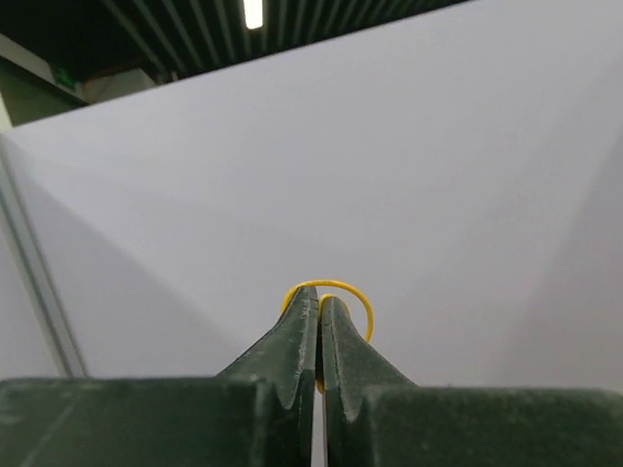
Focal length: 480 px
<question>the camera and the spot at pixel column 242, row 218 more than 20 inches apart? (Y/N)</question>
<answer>Y.</answer>
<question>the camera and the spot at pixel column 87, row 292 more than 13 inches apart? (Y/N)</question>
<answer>Y.</answer>
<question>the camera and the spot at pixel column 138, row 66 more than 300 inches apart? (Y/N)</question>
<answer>N.</answer>
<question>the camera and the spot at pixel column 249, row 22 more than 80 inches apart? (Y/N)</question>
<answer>Y.</answer>
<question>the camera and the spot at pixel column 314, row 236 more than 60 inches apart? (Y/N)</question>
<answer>N.</answer>
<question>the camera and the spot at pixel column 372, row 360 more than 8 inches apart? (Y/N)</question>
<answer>N.</answer>
